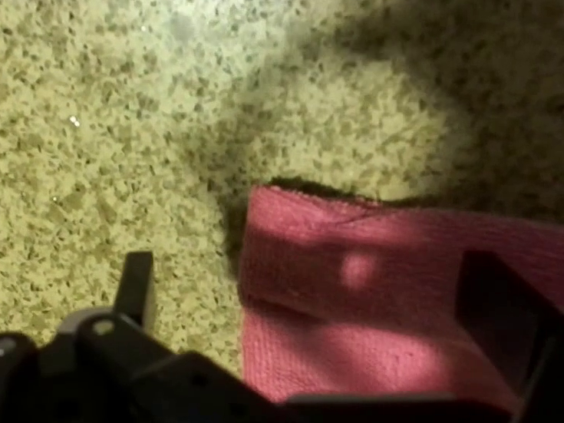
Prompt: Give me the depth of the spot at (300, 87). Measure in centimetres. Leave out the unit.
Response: 19.1

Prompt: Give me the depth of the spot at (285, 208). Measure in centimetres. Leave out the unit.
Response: 20.1

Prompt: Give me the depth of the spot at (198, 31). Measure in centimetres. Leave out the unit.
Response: 18.8

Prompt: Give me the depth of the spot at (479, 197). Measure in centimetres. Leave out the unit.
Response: 19.7

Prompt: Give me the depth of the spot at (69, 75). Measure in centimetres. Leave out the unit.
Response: 19.8

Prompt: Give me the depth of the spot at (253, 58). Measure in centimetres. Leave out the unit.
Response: 18.9

